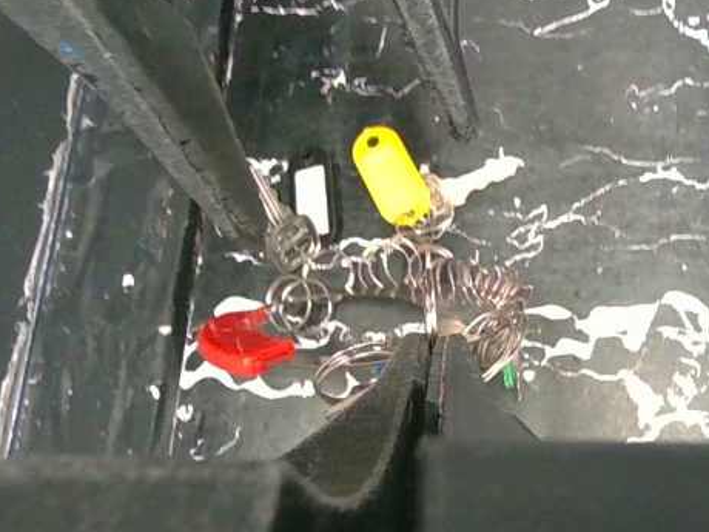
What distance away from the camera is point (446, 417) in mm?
92

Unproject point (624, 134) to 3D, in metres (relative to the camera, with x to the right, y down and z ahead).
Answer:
(0.114, -0.055, 0.268)

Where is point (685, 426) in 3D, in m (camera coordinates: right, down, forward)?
(0.124, 0.061, 0.234)

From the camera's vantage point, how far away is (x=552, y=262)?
10.36 inches

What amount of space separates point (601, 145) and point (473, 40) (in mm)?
77

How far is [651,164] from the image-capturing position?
0.26 metres

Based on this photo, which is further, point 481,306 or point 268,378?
point 268,378

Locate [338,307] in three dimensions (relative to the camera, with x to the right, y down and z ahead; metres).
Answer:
(-0.005, 0.017, 0.283)

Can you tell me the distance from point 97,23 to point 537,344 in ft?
0.62

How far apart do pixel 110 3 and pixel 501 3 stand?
21.1 cm

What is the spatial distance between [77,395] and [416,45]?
244 millimetres

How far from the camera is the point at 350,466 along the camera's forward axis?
0.250 ft

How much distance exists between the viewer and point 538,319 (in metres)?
0.26

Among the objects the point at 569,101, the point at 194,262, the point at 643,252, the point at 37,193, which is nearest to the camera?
the point at 643,252

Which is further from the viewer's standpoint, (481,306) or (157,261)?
(157,261)

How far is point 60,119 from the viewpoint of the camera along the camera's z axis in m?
0.34

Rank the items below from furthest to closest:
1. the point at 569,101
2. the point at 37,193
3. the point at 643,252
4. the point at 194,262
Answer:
the point at 37,193 → the point at 194,262 → the point at 569,101 → the point at 643,252

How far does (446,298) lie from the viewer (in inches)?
10.51

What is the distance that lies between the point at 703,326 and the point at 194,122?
0.657ft

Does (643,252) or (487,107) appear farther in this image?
(487,107)

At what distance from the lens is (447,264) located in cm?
27.2

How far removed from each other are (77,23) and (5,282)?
232 mm

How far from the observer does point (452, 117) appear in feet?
0.43
